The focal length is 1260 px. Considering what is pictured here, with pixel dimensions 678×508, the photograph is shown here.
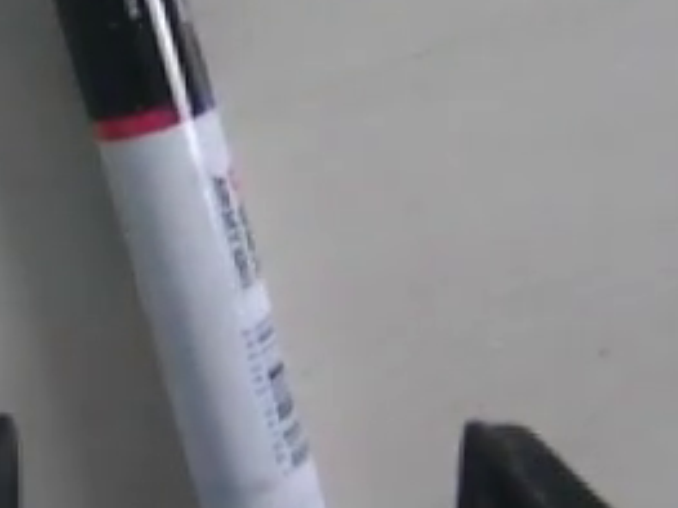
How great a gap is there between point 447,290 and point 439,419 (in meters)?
0.017

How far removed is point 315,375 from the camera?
6.48 inches

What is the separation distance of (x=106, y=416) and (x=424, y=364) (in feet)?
0.136

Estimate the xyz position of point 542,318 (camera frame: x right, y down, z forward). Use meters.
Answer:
(0.026, 0.008, 0.168)

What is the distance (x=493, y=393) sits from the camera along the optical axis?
0.555ft

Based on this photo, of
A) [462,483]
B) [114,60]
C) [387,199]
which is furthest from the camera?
[387,199]

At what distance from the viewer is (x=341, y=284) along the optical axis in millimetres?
162

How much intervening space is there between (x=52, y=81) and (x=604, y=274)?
0.075m

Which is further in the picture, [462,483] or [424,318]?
[424,318]

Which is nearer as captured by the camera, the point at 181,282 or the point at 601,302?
the point at 181,282

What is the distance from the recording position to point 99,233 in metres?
0.155

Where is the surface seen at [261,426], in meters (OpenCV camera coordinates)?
(-0.009, 0.020, 0.150)

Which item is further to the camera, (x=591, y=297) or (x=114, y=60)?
(x=591, y=297)

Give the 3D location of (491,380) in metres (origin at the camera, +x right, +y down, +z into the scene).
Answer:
(0.020, 0.016, 0.169)

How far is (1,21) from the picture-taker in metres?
0.147

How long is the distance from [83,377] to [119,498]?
0.056 feet

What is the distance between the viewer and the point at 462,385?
16.8cm

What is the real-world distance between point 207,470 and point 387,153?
45mm

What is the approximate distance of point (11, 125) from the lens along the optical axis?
150 mm

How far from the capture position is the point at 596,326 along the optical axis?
169 mm

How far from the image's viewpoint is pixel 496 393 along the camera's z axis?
6.66 inches

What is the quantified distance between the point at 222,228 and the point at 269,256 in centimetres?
1.4

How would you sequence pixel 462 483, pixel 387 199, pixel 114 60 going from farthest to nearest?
pixel 387 199 → pixel 114 60 → pixel 462 483
